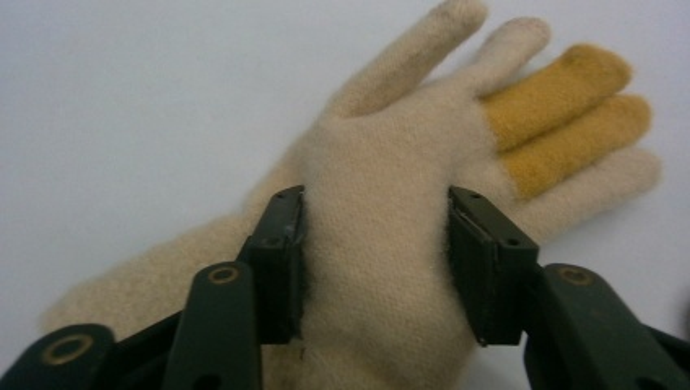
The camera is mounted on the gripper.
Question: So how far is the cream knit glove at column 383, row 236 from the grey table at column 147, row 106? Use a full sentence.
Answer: The direct distance between the cream knit glove at column 383, row 236 and the grey table at column 147, row 106 works out to 11.1 centimetres.

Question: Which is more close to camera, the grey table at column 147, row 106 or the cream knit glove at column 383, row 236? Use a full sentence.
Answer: Between the grey table at column 147, row 106 and the cream knit glove at column 383, row 236, the one that comes first in depth is the cream knit glove.

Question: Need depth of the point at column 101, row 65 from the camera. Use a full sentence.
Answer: From the lens, the point at column 101, row 65 is about 14.2 centimetres away.

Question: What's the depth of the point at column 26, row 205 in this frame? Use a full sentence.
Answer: The depth of the point at column 26, row 205 is 11.8 centimetres.

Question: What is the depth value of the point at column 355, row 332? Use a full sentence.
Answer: Looking through the camera, the point at column 355, row 332 is about 7.4 centimetres away.

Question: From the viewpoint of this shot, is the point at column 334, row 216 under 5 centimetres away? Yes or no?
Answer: no

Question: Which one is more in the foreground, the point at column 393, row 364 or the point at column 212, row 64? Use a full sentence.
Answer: Between the point at column 393, row 364 and the point at column 212, row 64, the one more in the foreground is the point at column 393, row 364.

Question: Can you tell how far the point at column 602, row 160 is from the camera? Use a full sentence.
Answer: Along the camera's viewing axis, the point at column 602, row 160 is 10.0 centimetres out.

